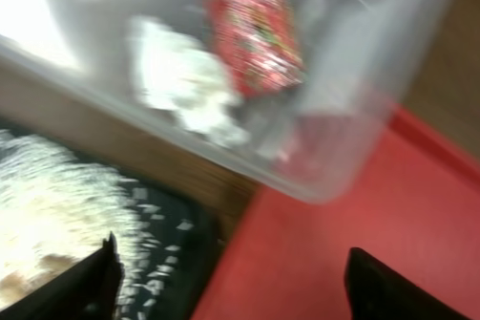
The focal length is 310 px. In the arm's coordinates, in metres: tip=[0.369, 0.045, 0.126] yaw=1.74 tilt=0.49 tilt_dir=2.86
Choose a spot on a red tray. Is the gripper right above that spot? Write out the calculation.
Red tray: at (444, 223)
Where the gripper would land: (190, 196)
Gap right in the picture ≈ 0.232 m
Gap up in the picture ≈ -0.032 m
Picture right, in the arm's axes = (cos(yaw), sin(yaw)) = (cos(1.74), sin(1.74)) = (-0.168, 0.986)
Picture up, in the arm's axes = (-sin(yaw), cos(yaw)) = (-0.986, -0.168)
Move = gap right × picture right + gap up × picture up = 0.232 × (-0.168, 0.986) + (-0.032) × (-0.986, -0.168) = (-0.007, 0.234) m
Target = tip + move = (0.369, 0.045) + (-0.007, 0.234) = (0.362, 0.279) m
Distance to move = √((-0.007)² + 0.234²) = 0.234 m
Lined up (within 0.02 m)? 0.234 ≥ 0.02, so no
